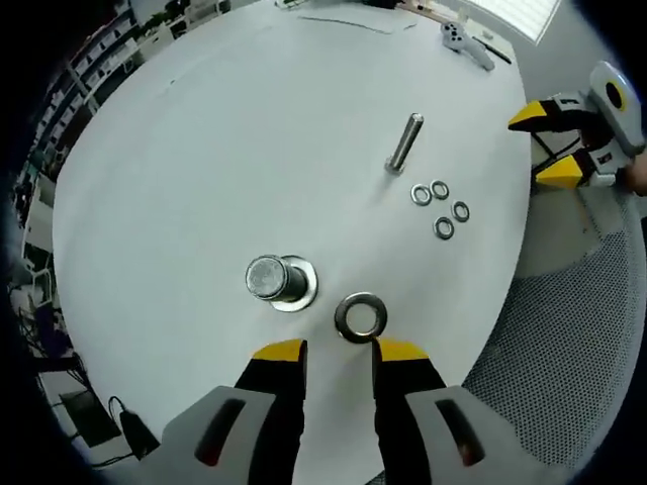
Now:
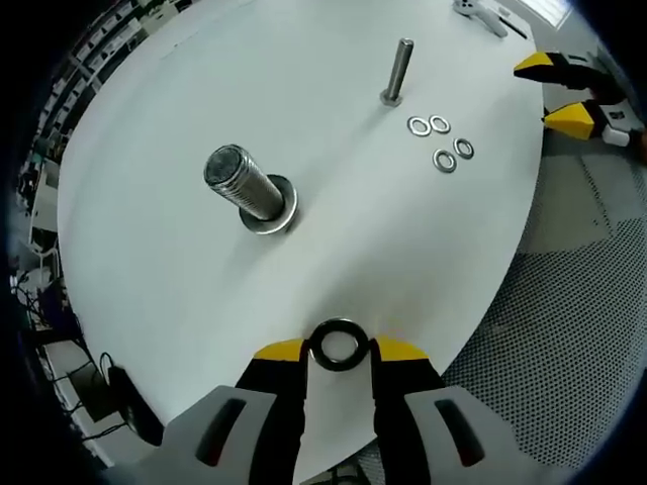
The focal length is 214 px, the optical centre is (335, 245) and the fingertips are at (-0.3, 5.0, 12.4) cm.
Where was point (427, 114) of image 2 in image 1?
[428, 181]
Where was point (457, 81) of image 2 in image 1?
[453, 136]
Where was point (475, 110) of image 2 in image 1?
[470, 167]
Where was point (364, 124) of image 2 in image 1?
[370, 193]
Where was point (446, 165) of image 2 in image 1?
[445, 231]
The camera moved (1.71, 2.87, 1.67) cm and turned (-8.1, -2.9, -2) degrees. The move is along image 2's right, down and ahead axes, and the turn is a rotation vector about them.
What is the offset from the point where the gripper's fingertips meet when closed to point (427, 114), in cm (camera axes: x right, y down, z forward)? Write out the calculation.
In image 1: (428, 181)
Lens distortion: too large to triangulate
Estimated depth ≈ 13.8 cm
Right of the camera ≈ 7.4 cm
Down from the camera ≈ -10.6 cm
Offset = (right, down, depth) - fingertips = (7.4, -10.6, 13.8) - (-0.3, 5.0, 12.4) = (7.7, -15.6, 1.4) cm
Between the fingers? no
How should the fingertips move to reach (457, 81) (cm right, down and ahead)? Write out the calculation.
In image 1: (453, 136)
Lens distortion: too large to triangulate
Estimated depth ≈ 14.3 cm
Right of the camera ≈ 12.4 cm
Down from the camera ≈ -16.8 cm
Offset = (right, down, depth) - fingertips = (12.4, -16.8, 14.3) - (-0.3, 5.0, 12.4) = (12.7, -21.8, 1.9) cm
Between the fingers? no
